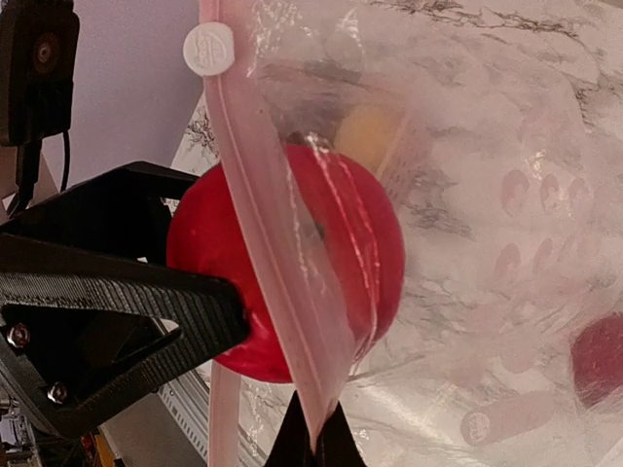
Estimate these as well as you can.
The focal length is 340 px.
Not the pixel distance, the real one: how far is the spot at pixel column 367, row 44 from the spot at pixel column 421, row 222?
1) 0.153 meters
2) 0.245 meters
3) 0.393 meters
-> 2
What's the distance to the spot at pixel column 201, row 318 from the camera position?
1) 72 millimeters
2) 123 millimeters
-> 1
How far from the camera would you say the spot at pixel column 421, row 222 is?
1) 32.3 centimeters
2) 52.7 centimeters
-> 1
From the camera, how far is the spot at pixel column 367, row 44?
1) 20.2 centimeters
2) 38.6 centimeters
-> 2
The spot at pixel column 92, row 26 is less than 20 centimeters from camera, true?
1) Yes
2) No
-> 2
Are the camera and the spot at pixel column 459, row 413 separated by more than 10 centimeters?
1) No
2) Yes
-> 2
